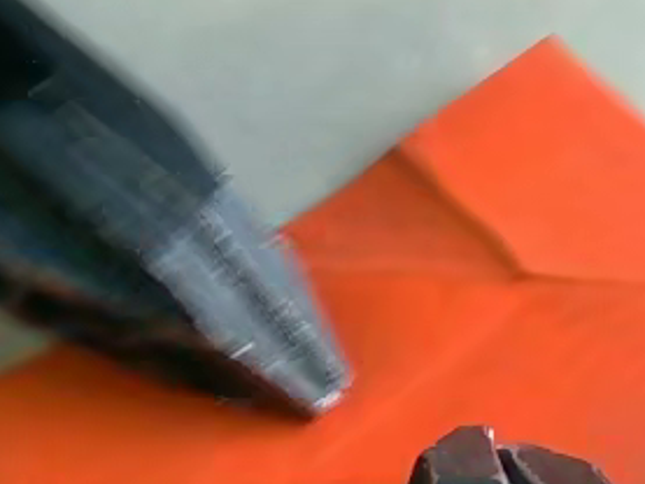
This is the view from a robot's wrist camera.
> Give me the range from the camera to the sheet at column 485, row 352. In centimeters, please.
That's 12.0 cm.
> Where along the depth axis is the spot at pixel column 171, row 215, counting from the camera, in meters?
Roughly 0.112 m from the viewpoint.
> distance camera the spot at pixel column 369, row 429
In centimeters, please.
About 11.6 cm.
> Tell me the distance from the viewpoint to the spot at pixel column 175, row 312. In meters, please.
Somewhere near 0.110 m.
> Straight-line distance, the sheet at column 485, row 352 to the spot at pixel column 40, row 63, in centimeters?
It comes to 6.6 cm.
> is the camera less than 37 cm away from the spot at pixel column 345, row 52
yes
